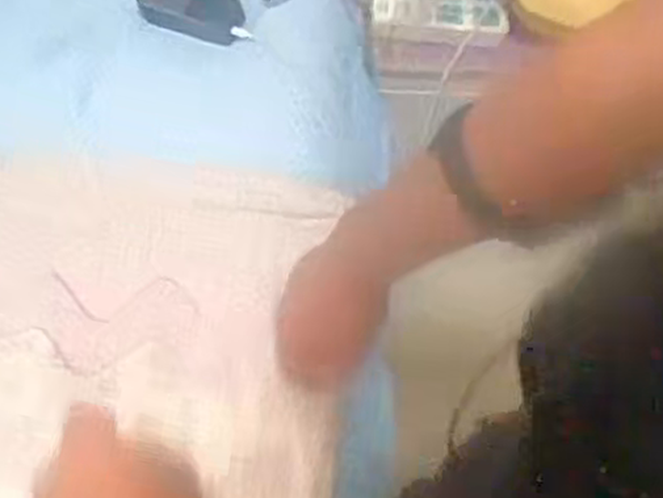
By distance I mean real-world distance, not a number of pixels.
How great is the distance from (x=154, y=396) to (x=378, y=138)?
0.563m

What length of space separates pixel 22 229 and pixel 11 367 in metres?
0.158

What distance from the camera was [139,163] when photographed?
100.9 centimetres

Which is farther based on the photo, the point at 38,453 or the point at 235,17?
the point at 235,17

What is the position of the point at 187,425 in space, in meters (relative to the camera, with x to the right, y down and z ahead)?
(-0.150, 0.182, 0.905)

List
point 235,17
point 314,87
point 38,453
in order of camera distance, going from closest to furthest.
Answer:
point 38,453, point 235,17, point 314,87

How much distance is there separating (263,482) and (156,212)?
1.057 ft

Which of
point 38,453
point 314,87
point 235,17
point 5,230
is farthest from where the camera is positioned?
point 314,87

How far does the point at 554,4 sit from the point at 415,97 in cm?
23.3

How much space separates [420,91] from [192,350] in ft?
1.693

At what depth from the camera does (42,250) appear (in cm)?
97.3

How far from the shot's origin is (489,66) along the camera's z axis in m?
1.204

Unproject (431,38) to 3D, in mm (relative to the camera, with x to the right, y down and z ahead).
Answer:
(132, -280, 1167)

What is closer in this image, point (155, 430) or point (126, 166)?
point (155, 430)

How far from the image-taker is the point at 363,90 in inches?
48.24

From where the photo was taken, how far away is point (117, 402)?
91.9 centimetres

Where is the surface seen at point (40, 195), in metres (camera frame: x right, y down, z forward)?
(-0.337, -0.062, 0.984)

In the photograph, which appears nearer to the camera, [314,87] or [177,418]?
[177,418]

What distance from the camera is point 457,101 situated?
1248mm

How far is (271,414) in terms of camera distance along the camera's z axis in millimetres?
920

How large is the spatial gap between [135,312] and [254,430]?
0.184 meters

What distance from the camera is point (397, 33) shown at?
3.768 feet

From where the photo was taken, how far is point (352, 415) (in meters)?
0.942
